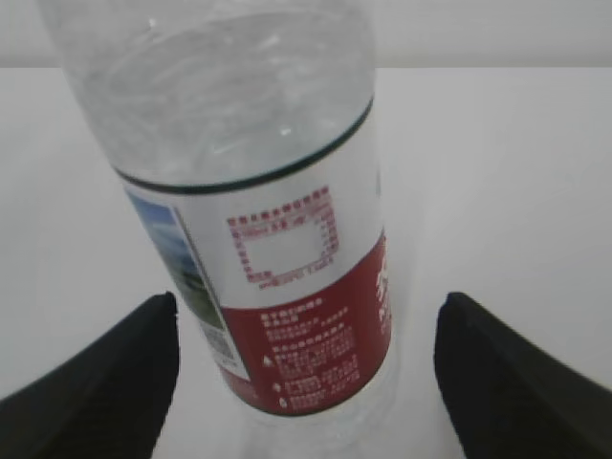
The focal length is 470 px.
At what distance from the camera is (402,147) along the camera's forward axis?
301mm

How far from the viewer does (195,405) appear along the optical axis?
0.627 feet

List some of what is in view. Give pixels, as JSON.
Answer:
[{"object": "water bottle", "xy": [258, 238]}]

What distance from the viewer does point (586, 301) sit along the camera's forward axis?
0.198 m

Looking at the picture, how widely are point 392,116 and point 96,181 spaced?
0.212m

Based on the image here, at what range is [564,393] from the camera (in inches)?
2.91

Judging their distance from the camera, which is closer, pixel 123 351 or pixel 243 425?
pixel 123 351

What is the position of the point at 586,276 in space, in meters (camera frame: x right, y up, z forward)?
(0.122, -0.028, 0.207)

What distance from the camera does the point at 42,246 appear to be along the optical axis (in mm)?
284

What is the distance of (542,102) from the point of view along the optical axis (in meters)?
0.312

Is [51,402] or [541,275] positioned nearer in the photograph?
[51,402]

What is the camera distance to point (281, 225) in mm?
97

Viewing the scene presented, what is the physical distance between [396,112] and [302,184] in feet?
0.840

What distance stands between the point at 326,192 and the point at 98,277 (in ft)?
0.662

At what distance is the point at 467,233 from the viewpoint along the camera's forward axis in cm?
23.7

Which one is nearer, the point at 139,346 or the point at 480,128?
the point at 139,346

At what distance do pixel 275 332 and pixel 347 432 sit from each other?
0.217 feet

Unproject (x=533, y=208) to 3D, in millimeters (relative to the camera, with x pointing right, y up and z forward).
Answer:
(116, 2, 243)
